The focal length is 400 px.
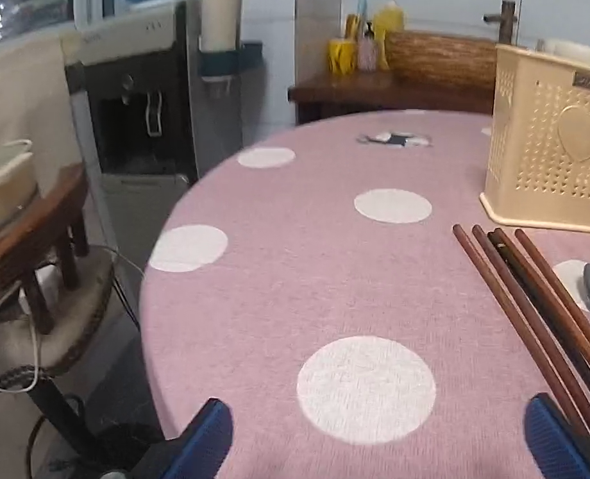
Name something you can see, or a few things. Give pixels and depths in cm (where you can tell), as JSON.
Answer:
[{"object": "cream perforated utensil holder", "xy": [565, 161], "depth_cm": 27.3}, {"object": "water dispenser", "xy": [145, 104]}, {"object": "round pink dotted table", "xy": [313, 270], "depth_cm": 27.9}]

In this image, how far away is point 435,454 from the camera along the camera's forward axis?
15.0 centimetres

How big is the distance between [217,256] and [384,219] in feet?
0.473

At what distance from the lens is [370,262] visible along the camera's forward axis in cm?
28.2

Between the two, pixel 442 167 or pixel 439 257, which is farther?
pixel 442 167

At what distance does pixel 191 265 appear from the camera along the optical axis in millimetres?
300

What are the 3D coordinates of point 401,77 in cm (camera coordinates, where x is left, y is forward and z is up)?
(-25.7, 94.7, 43.3)

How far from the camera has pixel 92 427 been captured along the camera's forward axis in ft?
3.054

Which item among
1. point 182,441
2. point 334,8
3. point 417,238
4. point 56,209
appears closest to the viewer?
point 182,441

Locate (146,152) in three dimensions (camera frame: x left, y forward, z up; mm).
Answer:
(388, 952, 229)

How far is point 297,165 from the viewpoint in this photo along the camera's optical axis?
459 mm

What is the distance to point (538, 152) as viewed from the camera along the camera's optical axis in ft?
0.906

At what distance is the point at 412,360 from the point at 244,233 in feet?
0.602

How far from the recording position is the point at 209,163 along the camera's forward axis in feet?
3.275

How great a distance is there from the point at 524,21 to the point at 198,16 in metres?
0.998

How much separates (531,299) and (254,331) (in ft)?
0.608

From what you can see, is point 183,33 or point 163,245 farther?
point 183,33

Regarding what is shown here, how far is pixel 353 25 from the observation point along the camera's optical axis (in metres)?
1.167
